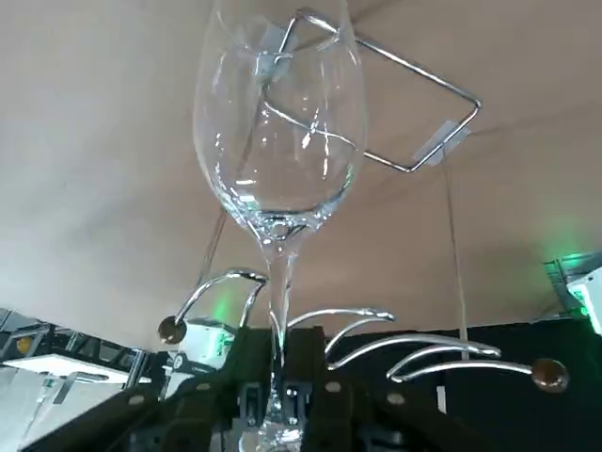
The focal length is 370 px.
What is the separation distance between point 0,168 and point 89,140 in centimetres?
19.9

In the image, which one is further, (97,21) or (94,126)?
(94,126)

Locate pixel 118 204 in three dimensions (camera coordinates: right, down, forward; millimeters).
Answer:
(-305, -41, 594)

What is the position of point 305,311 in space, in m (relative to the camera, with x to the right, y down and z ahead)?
(0.003, 0.200, 0.898)

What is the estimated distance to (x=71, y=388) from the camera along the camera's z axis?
3.014 m

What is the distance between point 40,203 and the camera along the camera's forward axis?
0.624m

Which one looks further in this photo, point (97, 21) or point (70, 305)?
point (70, 305)

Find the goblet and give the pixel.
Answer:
[280, 142]

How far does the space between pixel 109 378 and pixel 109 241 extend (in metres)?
2.621

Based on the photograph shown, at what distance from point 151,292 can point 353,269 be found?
21.96 inches

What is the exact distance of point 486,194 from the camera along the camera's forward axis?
0.456 metres

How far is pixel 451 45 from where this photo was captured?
30.7cm

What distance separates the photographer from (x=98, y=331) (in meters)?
1.403

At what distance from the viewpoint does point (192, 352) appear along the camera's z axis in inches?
41.05

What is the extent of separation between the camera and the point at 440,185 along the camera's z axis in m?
0.452

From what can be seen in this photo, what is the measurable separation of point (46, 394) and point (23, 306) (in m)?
2.382

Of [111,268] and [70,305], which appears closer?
[111,268]

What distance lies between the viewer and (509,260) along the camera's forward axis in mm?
577
